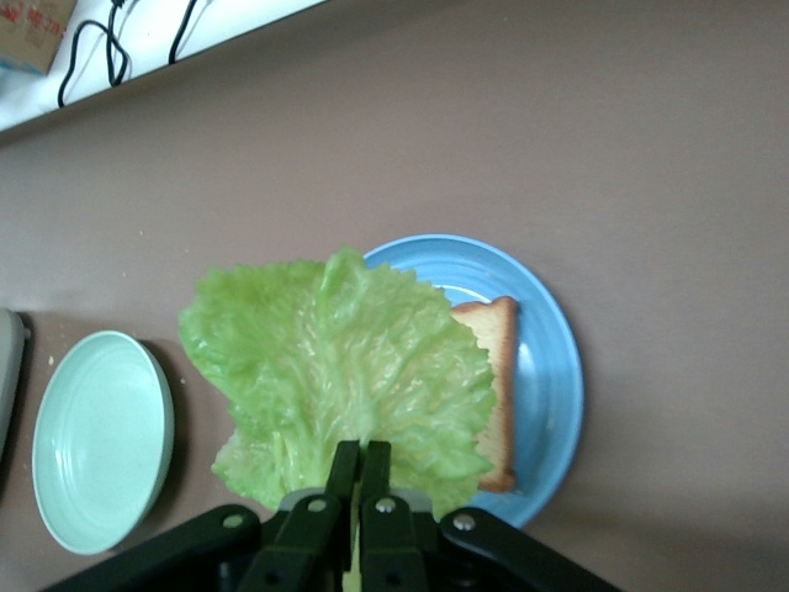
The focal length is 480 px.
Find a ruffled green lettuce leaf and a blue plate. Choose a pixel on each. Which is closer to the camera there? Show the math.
Ruffled green lettuce leaf: at (335, 350), depth ≈ 15.3 cm
Blue plate: at (464, 265), depth ≈ 30.9 cm
Compare the depths: 15.3 < 30.9
Closer: ruffled green lettuce leaf
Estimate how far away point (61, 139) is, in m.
0.630
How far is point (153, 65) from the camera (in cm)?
56.9
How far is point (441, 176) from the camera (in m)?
0.354
